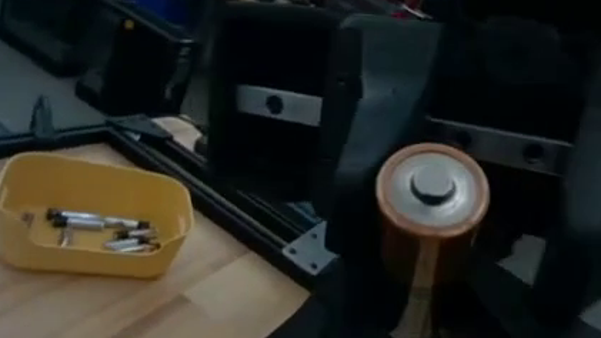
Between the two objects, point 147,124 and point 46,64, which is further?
point 46,64

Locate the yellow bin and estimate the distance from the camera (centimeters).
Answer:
(89, 213), 48.6 centimeters

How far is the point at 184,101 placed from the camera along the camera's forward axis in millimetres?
2726

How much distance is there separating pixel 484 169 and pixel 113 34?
8.257ft

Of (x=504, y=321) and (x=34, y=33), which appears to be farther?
(x=34, y=33)

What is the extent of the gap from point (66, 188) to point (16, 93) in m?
2.197

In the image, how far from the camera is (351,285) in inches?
3.04

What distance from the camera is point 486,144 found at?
12.2 cm

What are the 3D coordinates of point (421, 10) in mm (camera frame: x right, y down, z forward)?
(882, -1146, 3266)

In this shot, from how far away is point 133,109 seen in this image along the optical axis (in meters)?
2.439

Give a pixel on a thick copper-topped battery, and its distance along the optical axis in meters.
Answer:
[430,248], 0.061 meters

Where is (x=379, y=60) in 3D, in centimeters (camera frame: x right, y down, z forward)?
(2.0, -2.7, 11.4)

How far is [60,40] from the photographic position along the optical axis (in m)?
2.574

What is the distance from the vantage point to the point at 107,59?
242.0 centimetres

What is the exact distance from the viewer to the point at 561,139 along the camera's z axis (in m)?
0.118

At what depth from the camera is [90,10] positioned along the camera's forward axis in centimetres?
250.8

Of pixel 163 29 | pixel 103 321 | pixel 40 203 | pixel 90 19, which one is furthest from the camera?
pixel 90 19

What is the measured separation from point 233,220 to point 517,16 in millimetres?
469

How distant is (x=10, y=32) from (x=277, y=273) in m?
2.783
